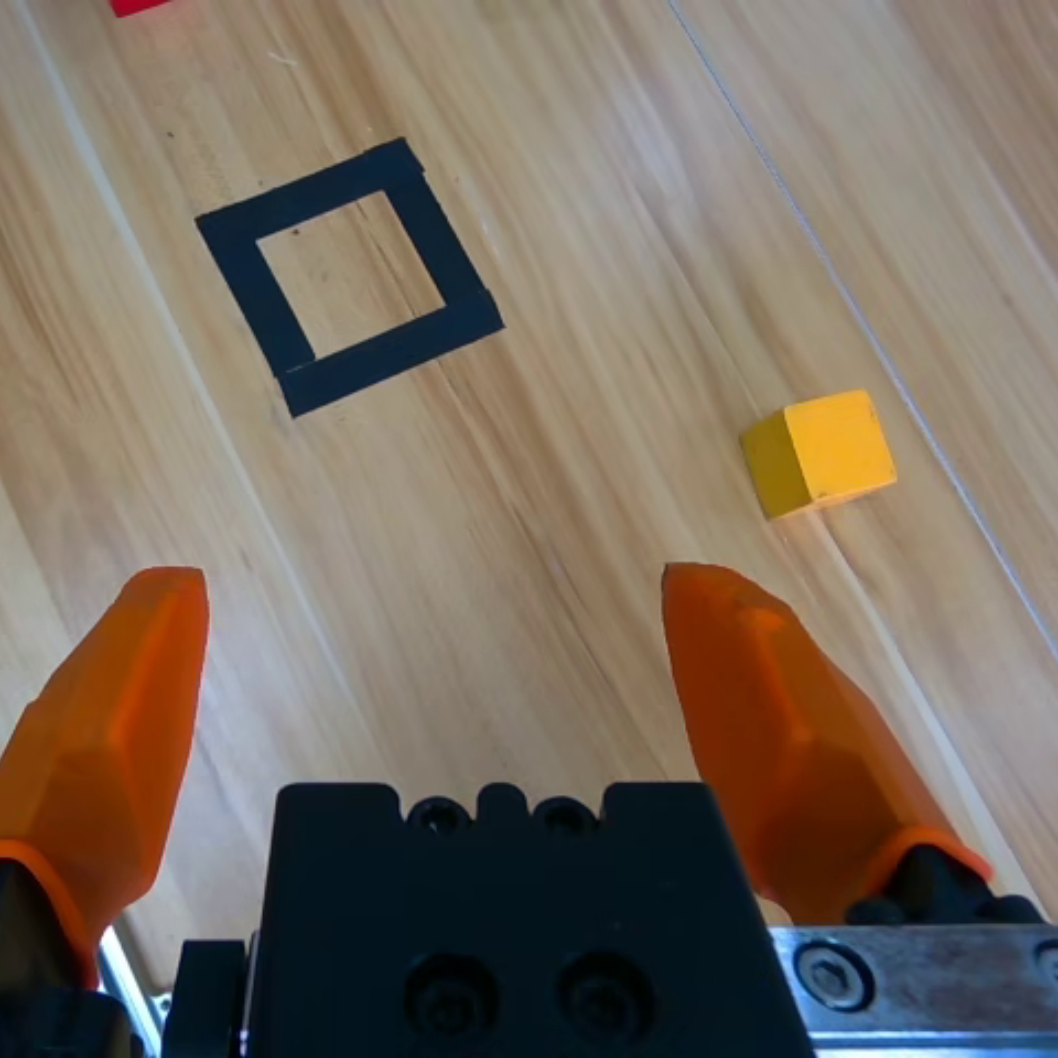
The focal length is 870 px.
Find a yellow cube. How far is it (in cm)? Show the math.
Pixel: (823, 452)
Opposite edges: (801, 405), (833, 503)
Size in the image = sqrt((833 - 801)^2 + (503 - 405)^2) = 103 px
Real size ≈ 4.1 cm
Depth = focal length * real size / size in the image = 870 * 4.1 / 103 = 34.6 cm
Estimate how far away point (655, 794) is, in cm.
8.1
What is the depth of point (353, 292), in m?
0.378
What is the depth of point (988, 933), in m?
0.077
